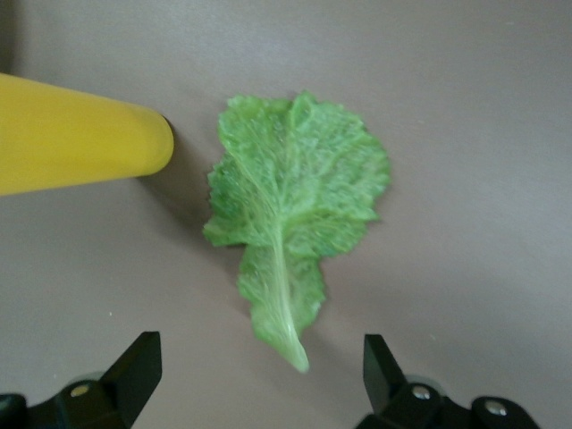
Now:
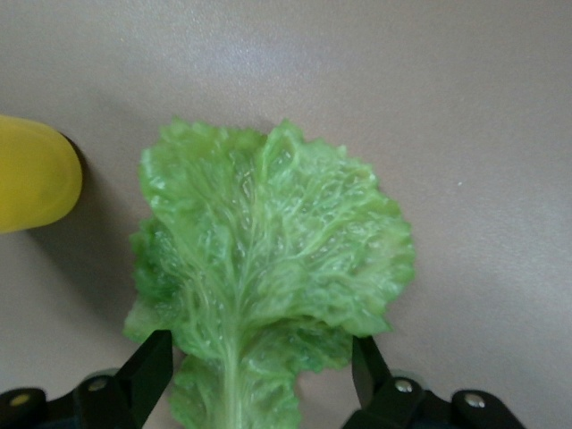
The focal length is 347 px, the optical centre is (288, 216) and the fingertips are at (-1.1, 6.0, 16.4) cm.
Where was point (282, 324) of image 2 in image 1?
[309, 222]
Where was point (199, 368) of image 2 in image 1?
[258, 253]
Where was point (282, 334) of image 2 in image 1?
[309, 231]
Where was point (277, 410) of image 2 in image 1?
[308, 280]
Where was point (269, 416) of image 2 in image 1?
[303, 283]
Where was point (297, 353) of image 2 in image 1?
[318, 244]
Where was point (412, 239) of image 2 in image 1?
[388, 159]
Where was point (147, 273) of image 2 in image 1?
[220, 199]
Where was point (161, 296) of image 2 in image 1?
[228, 213]
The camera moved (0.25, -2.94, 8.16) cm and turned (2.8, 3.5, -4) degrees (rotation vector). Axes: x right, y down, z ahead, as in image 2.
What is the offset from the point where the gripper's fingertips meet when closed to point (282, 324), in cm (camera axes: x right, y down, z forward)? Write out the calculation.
In image 1: (309, 222)
Lens distortion: small
Corrected for the turn = (309, 222) rotated by (-2.8, -3.5, 4) degrees = (287, 240)
Shift in y = 240 − 324 = -84 px
Pixels from centre = 240 − 216 = 24 px
Depth = (focal length × move down − pixels from centre × move ahead) / shift = (347 × (-2.94) − 24 × 8.16) / (-84) = (-1020.18 − 195.84) / (-84) = -1216.02 / (-84) = 14.5 cm
Right of the camera = (x − centre x) × depth / focal length = (282 − 288) × 14.5 / 347 = -0.3 cm
Down from the camera = (y − centre y) × depth / focal length = (324 − 216) × 14.5 / 347 = 4.5 cm
Offset = (right, down, depth) − fingertips = (-0.3, 4.5, 14.5) − (-1.1, 6.0, 16.4) = (0.8, -1.5, -1.9) cm
Is that point where the fingertips would close? maybe
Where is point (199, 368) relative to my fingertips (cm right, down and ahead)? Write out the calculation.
In image 1: (258, 253)
Lens distortion: small
Corrected for the turn = (258, 253) rotated by (-2.8, -3.5, 4) degrees = (233, 268)
Shift in y = 268 − 368 = -100 px
Pixels from centre = 268 − 216 = 52 px
Depth = (focal length × move down − pixels from centre × move ahead) / shift = (347 × (-2.94) − 52 × 8.16) / (-100) = (-1020.18 − 424.32) / (-100) = -1444.5 / (-100) = 14.4 cm
Right of the camera = (x − centre x) × depth / focal length = (199 − 288) × 14.4 / 347 = -3.7 cm
Down from the camera = (y − centre y) × depth / focal length = (368 − 216) × 14.4 / 347 = 6.3 cm
Offset = (right, down, depth) − fingertips = (-3.7, 6.3, 14.4) − (-1.1, 6.0, 16.4) = (-2.6, 0.3, -2.0) cm
Is that point where the fingertips would close? maybe
